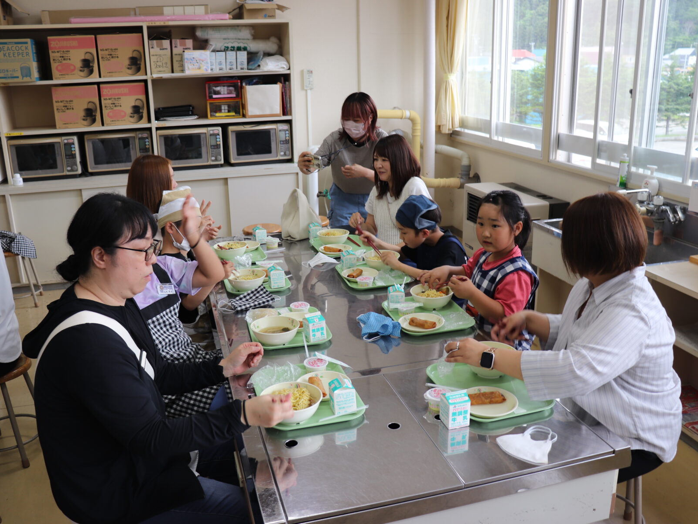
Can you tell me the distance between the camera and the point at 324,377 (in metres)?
1.61

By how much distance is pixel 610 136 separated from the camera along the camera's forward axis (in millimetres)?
3565

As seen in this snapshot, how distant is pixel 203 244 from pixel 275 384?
0.87 meters

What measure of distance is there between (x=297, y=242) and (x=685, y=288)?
186 centimetres

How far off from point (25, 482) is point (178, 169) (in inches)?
110

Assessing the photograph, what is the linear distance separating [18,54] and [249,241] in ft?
8.43

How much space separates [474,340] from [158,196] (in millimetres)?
1445

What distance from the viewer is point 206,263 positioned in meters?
2.26

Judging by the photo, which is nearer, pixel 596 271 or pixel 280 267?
pixel 596 271

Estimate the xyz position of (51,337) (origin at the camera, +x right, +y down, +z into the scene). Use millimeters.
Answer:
(-656, 166, 1290)

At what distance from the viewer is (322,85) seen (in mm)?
5247

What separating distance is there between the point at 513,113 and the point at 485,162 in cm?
49

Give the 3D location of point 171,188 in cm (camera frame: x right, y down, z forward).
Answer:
(-73, -30, 240)

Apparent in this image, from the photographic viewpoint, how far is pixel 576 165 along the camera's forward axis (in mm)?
3780

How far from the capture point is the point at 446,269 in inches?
91.5

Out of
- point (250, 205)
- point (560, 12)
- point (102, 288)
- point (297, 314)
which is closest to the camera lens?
point (102, 288)

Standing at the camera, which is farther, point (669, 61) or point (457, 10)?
point (457, 10)

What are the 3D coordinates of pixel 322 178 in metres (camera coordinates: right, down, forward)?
(-0.24, -0.77, 5.39)

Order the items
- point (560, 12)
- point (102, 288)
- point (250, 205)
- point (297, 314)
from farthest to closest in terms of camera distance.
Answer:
point (250, 205) > point (560, 12) > point (297, 314) > point (102, 288)

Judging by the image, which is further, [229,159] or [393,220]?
[229,159]

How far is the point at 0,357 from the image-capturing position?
2.34 metres

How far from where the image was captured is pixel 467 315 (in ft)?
6.69

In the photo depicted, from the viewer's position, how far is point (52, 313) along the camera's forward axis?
4.41 ft
